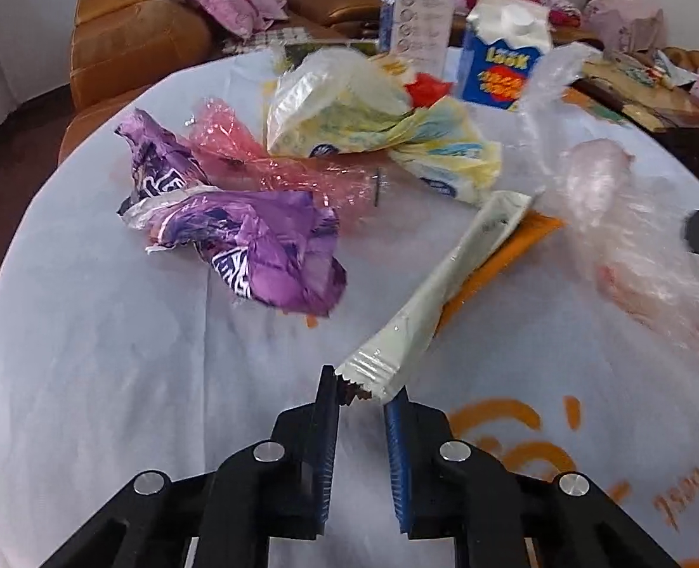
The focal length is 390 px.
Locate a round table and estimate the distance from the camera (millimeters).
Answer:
(106, 373), 126 millimeters

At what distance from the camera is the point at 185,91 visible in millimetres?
293

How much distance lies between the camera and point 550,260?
0.619 ft

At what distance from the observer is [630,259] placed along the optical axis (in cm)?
14.2

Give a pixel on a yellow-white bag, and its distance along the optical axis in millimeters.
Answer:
[353, 113], 185 millimeters

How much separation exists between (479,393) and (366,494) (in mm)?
58

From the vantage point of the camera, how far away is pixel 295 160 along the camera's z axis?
18.1 centimetres

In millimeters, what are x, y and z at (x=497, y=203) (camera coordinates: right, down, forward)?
(68, -37, 169)

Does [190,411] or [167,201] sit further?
[167,201]

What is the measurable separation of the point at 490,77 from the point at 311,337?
29.8 centimetres

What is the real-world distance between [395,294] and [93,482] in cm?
14.2

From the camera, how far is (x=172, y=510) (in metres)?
0.061

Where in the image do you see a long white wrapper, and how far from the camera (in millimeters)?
(448,290), 138 millimeters

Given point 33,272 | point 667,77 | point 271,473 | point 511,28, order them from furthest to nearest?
point 667,77 > point 511,28 > point 33,272 > point 271,473

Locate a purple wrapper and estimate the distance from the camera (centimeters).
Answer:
[258,239], 12.1 centimeters

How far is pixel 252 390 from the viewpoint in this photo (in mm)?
134

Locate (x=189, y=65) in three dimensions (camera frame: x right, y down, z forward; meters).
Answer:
(-0.479, -0.648, 0.965)

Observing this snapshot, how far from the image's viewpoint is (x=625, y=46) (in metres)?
2.391

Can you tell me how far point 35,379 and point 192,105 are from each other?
241 millimetres

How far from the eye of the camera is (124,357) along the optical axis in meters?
0.132

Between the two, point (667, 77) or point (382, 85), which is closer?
point (382, 85)
